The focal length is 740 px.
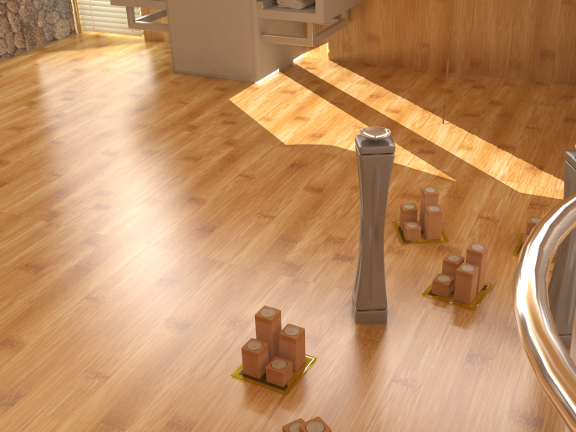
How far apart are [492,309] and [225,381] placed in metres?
0.69

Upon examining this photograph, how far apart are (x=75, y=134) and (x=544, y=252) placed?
2.39 meters

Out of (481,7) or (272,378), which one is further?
(481,7)

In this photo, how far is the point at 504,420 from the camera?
148 cm

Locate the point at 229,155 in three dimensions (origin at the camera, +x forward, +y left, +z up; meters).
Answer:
(2.75, 0.22, 0.22)

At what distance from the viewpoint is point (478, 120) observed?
3.01m

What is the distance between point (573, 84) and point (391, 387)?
6.71 feet

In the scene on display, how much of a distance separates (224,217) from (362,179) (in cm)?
78

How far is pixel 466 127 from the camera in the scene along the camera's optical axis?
116 inches

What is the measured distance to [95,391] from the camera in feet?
5.23

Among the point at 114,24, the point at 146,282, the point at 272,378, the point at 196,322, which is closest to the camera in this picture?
the point at 272,378

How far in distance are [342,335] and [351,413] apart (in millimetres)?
267

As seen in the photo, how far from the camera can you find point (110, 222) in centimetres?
230

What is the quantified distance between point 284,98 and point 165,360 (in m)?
1.87

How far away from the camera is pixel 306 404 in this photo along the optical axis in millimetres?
1537

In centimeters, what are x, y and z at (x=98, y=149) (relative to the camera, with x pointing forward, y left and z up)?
(284, 72, 25)

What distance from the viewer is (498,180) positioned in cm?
250

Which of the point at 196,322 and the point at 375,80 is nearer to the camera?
the point at 196,322

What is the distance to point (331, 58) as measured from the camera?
152 inches

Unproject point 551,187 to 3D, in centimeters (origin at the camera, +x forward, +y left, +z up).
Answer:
(244, -87, 9)

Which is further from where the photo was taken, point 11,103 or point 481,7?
point 11,103

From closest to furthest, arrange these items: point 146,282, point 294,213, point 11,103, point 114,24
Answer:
1. point 146,282
2. point 294,213
3. point 11,103
4. point 114,24

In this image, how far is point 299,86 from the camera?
11.4 feet
